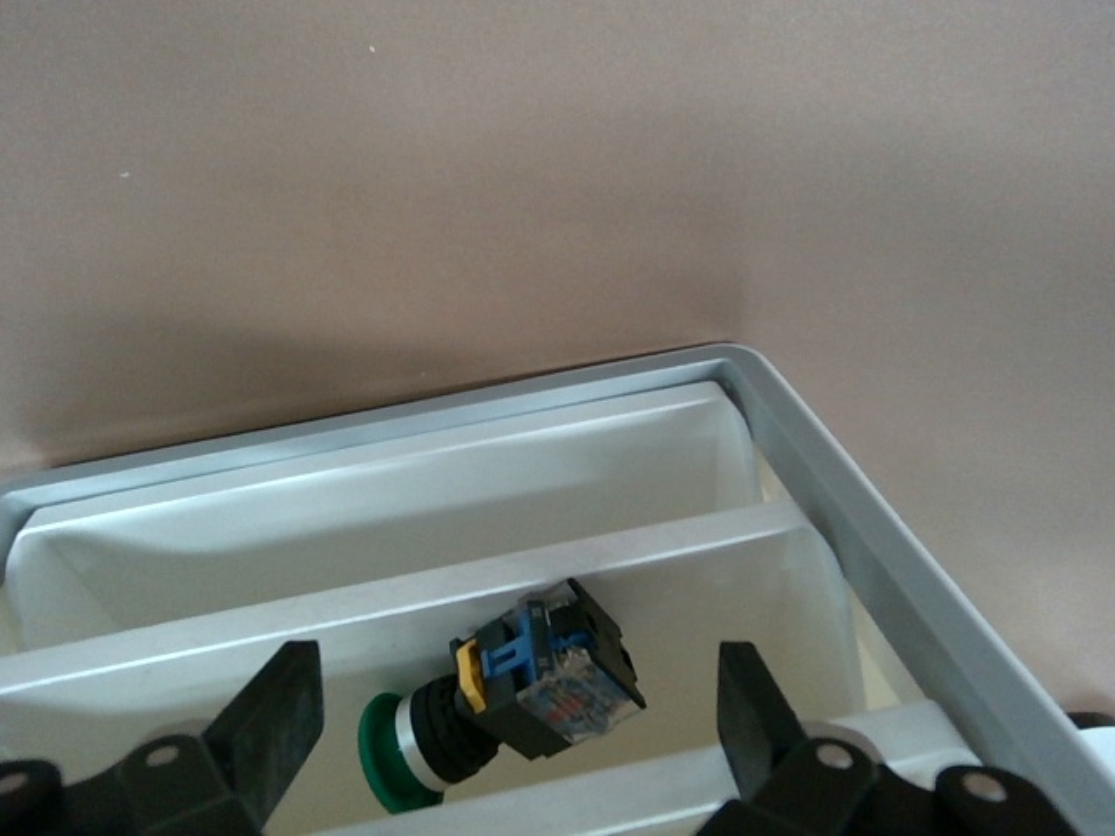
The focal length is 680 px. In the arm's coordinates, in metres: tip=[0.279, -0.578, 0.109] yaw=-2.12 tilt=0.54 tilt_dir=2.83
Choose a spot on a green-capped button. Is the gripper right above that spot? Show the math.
Green-capped button: pixel (394, 775)
Spot straight below the gripper: (520, 680)
Error right in the picture ≈ -0.038 m
Error up in the picture ≈ -0.045 m
Picture right, in the arm's axes = (cos(yaw), sin(yaw)) = (cos(-2.12), sin(-2.12)) = (-0.522, -0.853)
Picture up, in the arm's axes = (-sin(yaw), cos(yaw)) = (0.853, -0.522)
Move = error right · picture right + error up · picture up = -0.038 · (-0.522, -0.853) + (-0.045) · (0.853, -0.522) = (-0.019, 0.056) m
Target = tip + move = (0.279, -0.578) + (-0.019, 0.056) = (0.260, -0.522) m
Length of the move = √((-0.019)² + 0.056²) = 0.059 m
Lined up (within 0.02 m)? 0.059 ≥ 0.02, so no
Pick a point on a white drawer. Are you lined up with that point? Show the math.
White drawer: pixel (418, 593)
Spot straight below the gripper: (520, 680)
Error right in the picture ≈ -0.025 m
Error up in the picture ≈ 0.001 m
Picture right, in the arm's axes = (cos(yaw), sin(yaw)) = (cos(-2.12), sin(-2.12)) = (-0.522, -0.853)
Picture up, in the arm's axes = (-sin(yaw), cos(yaw)) = (0.853, -0.522)
Move = error right · picture right + error up · picture up = -0.025 · (-0.522, -0.853) + 0.001 · (0.853, -0.522) = (0.014, 0.021) m
Target = tip + move = (0.279, -0.578) + (0.014, 0.021) = (0.293, -0.557) m
Length of the move = √(0.014² + 0.021²) = 0.025 m
Lined up (within 0.02 m)? 0.025 ≥ 0.02, so no
